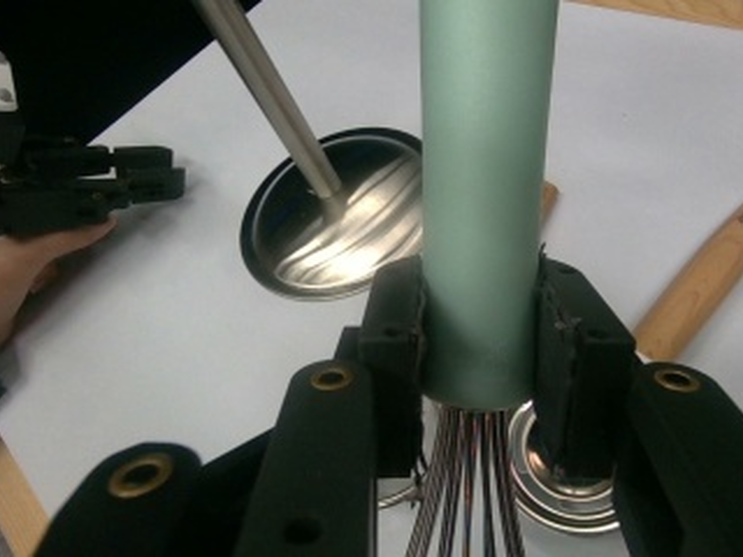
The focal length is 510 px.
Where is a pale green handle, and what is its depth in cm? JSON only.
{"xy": [488, 38], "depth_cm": 8.1}
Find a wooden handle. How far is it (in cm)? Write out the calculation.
Location: (686, 305)
Edge pixels: (691, 261), (727, 290)
Apparent size = √((727 − 691)² + (290 − 261)²) = 46 px
Actual size ≈ 2.1 cm
Distance from the camera = focal length × actual size / apparent size = 510 × 2.1 / 46 = 23.3 cm
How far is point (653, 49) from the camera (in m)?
0.353
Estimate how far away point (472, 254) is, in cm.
9.1
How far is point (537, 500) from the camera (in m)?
0.212
